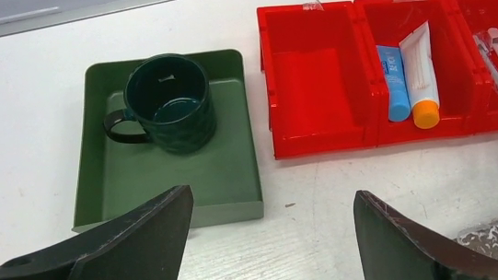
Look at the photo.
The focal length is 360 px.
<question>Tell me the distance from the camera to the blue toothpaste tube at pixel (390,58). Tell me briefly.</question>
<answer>469 millimetres from the camera.</answer>
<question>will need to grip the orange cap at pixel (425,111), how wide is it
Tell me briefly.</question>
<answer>Something like 27 millimetres.</answer>
